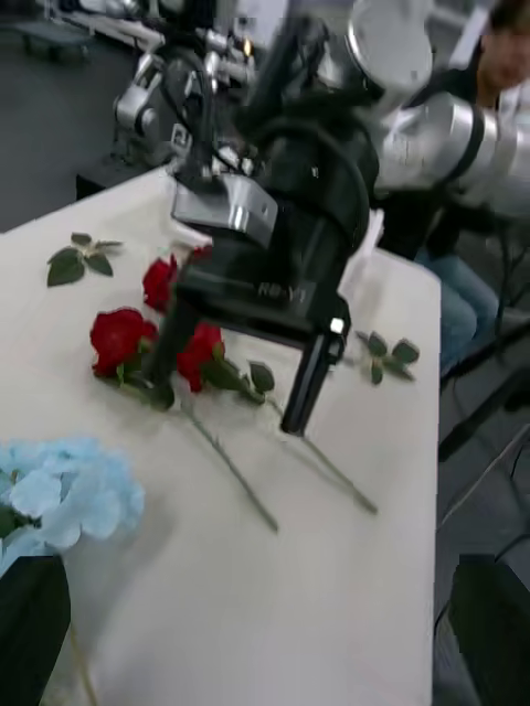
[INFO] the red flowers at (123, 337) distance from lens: 49 centimetres
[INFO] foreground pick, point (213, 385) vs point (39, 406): point (39, 406)
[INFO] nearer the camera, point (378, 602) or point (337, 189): point (337, 189)
